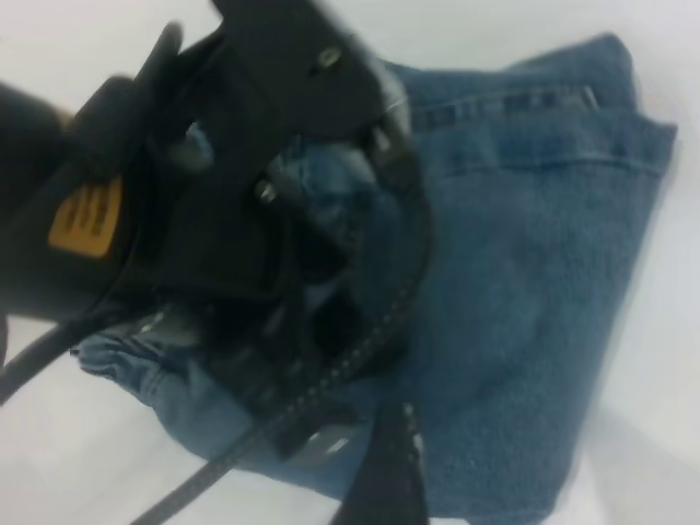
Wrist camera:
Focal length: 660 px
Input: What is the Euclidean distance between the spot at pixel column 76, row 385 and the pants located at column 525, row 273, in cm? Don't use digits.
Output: Thirty centimetres
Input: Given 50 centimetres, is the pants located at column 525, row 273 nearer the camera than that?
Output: Yes
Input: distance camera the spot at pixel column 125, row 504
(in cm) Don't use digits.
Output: Forty-one centimetres
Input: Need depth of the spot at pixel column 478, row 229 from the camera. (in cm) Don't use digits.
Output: Thirty-one centimetres
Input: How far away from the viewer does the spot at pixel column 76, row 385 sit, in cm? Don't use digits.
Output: Forty-four centimetres
